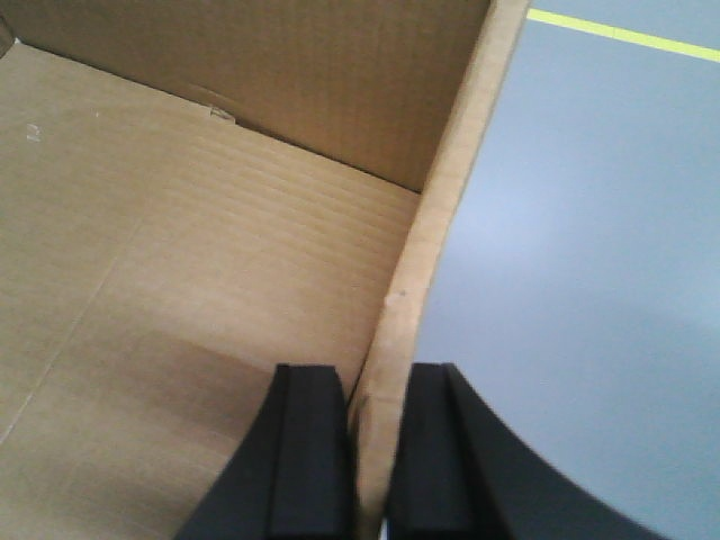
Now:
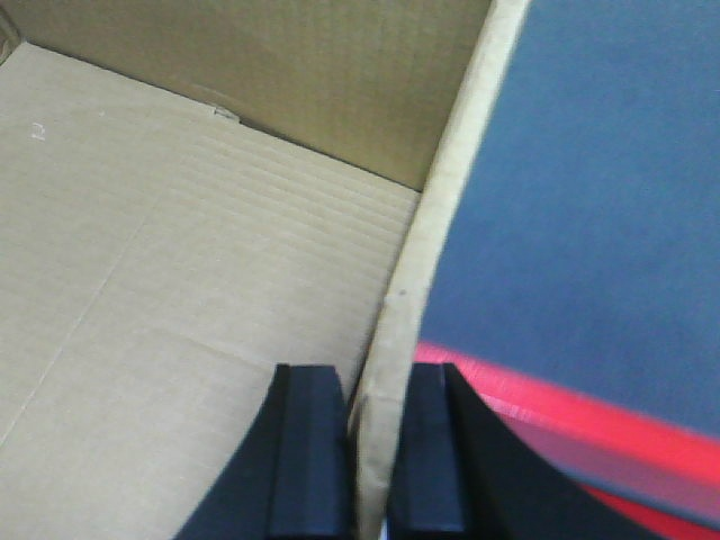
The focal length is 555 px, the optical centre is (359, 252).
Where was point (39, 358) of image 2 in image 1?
[37, 363]
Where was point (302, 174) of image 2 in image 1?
[300, 176]
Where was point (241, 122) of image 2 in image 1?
[237, 122]
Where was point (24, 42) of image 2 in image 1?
[17, 42]
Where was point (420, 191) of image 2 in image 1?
[419, 192]
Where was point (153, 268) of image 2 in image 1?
[151, 271]
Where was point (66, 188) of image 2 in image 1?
[62, 191]
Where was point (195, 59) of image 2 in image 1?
[191, 60]
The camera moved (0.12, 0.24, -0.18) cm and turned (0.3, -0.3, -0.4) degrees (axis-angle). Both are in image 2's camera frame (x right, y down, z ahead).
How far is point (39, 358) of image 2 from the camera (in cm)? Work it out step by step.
Match in image 1: (37, 363)
Lens distortion: small
Corrected for the turn = (37, 363) rotated by (-0.3, 0.3, 0.4) degrees = (40, 363)
Shift in y = 363 − 358 = 5 px, too small to triangulate
Depth ≈ 28.1 cm
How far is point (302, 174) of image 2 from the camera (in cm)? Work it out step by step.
Match in image 1: (300, 176)
Lens distortion: small
Corrected for the turn = (300, 176) rotated by (-0.3, 0.3, 0.4) degrees = (303, 179)
Shift in y = 179 − 174 = 5 px, too small to triangulate
Depth ≈ 32.6 cm
